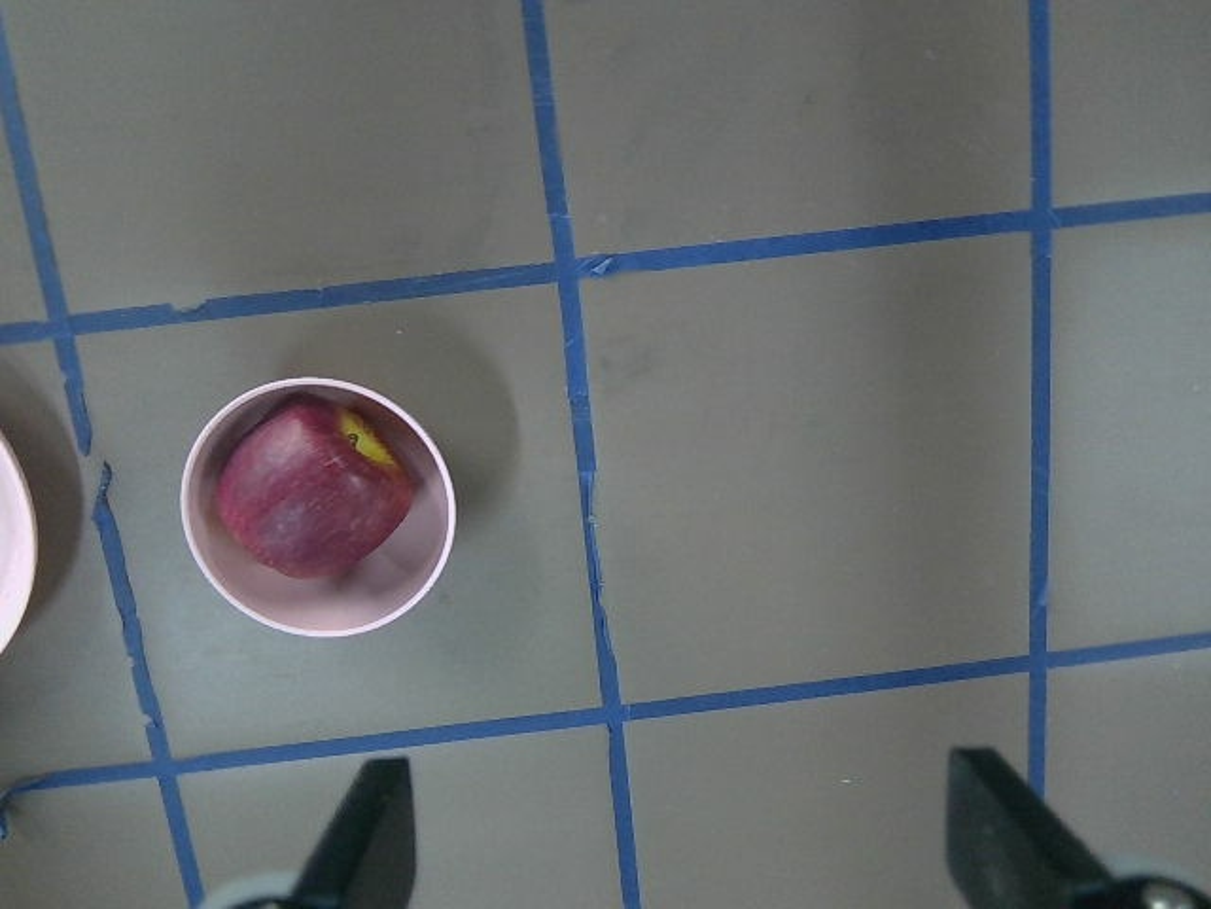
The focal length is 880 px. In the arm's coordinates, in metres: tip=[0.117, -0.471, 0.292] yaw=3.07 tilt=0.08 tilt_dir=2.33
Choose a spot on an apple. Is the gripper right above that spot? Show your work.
Apple: pixel (313, 493)
Spot straight below the gripper: (605, 484)
Error right in the picture ≈ -0.124 m
Error up in the picture ≈ 0.015 m
Picture right, in the arm's axes = (cos(yaw), sin(yaw)) = (cos(3.07), sin(3.07)) = (-0.997, 0.072)
Picture up, in the arm's axes = (-sin(yaw), cos(yaw)) = (-0.072, -0.997)
Move = error right × picture right + error up × picture up = -0.124 × (-0.997, 0.072) + 0.015 × (-0.072, -0.997) = (0.123, -0.024) m
New position = tip + move = (0.117, -0.471) + (0.123, -0.024) = (0.240, -0.495) m
Distance to move = √(0.123² + (-0.024)²) = 0.125 m
Lined up (within 0.02 m)? 0.125 ≥ 0.02, so no
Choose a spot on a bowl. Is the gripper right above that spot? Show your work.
Bowl: pixel (392, 578)
Spot straight below the gripper: (605, 484)
Error right in the picture ≈ -0.103 m
Error up in the picture ≈ -0.034 m
Picture right, in the arm's axes = (cos(yaw), sin(yaw)) = (cos(3.07), sin(3.07)) = (-0.997, 0.072)
Picture up, in the arm's axes = (-sin(yaw), cos(yaw)) = (-0.072, -0.997)
Move = error right × picture right + error up × picture up = -0.103 × (-0.997, 0.072) + (-0.034) × (-0.072, -0.997) = (0.105, 0.026) m
New position = tip + move = (0.117, -0.471) + (0.105, 0.026) = (0.222, -0.445) m
Distance to move = √(0.105² + 0.026²) = 0.108 m
Lined up (within 0.02 m)? 0.108 ≥ 0.02, so no
